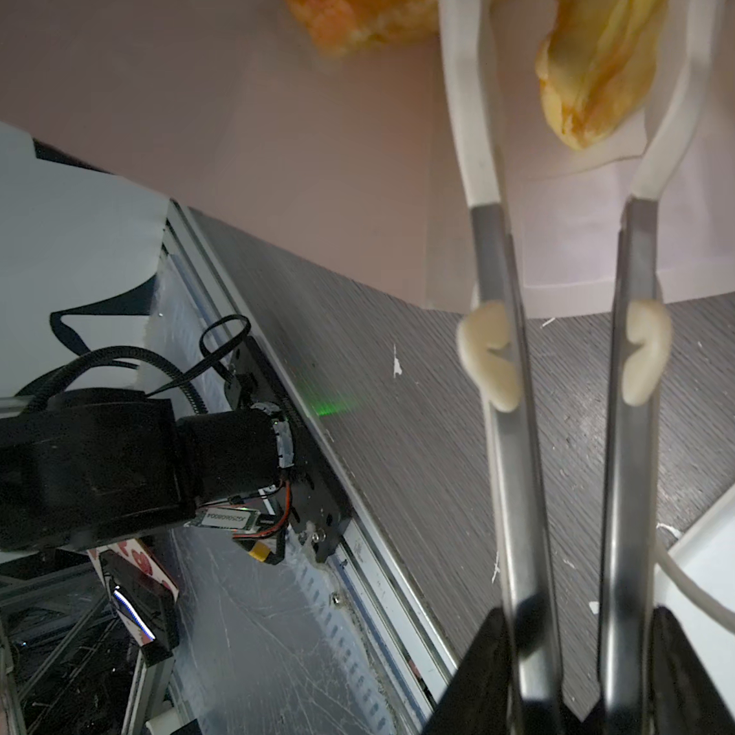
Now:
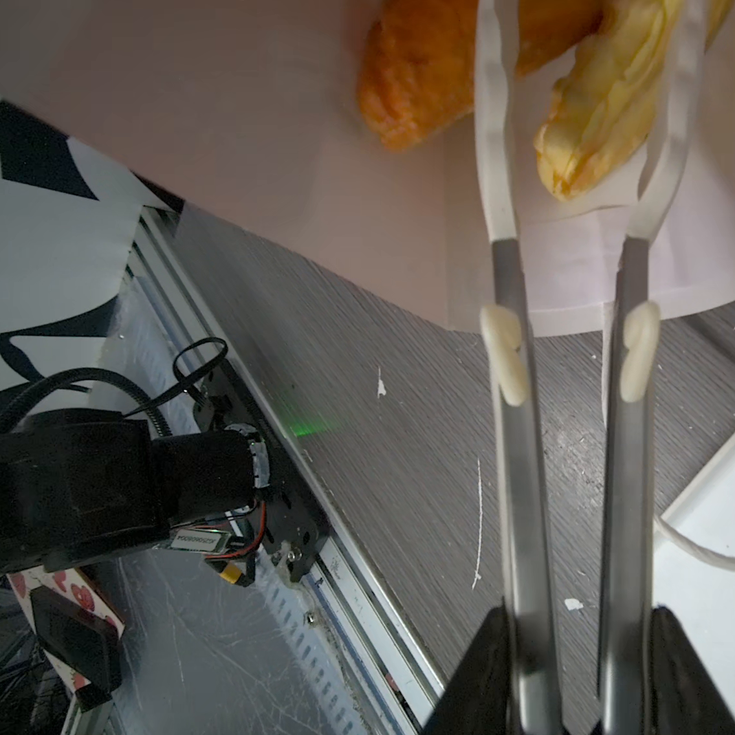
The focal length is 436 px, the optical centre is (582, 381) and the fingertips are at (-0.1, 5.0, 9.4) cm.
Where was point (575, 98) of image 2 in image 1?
out of view
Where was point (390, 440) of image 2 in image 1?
[407, 423]
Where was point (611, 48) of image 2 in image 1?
out of view
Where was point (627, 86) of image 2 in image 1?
out of view
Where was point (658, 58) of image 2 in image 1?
out of view
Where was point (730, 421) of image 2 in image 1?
out of view
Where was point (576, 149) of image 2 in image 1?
[588, 70]
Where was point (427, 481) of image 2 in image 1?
[444, 467]
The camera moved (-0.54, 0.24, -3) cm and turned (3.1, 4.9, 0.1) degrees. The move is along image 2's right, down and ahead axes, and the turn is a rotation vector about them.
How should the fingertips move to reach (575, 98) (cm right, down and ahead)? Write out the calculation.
Match in image 1: out of view, so can't triangulate
Depth ≈ 15.8 cm
Right of the camera ≈ -0.2 cm
Down from the camera ≈ -9.6 cm
From the fingertips = (right, down, depth) - fingertips = (-0.2, -9.6, 15.8) - (-0.1, 5.0, 9.4) = (-0.1, -14.6, 6.4) cm
If I closed now, would that point be between the fingertips? no
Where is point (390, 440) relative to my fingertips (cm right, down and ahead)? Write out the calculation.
Match in image 1: (407, 423)
Lens distortion: small
Without the rotation = (407, 423) rotated by (-3.1, -4.9, -0.1) degrees = (361, 449)
Disparity in x = 361 - 390 = -29 px
Pixels from centre = 361 - 582 = -221 px
Depth = (focal length · move right - pixels from centre · move ahead) / disparity = (436 · (-0.54) - (-221) · (-3)) / (-29) = (-235.44 - 663) / (-29) = -898.44 / (-29) = 31.0 cm
Right of the camera ≈ -13.6 cm
Down from the camera ≈ 4.0 cm
From the fingertips = (right, down, depth) - fingertips = (-13.6, 4.0, 31.0) - (-0.1, 5.0, 9.4) = (-13.5, -1.0, 21.6) cm
If I closed now, would that point be between the fingertips? no
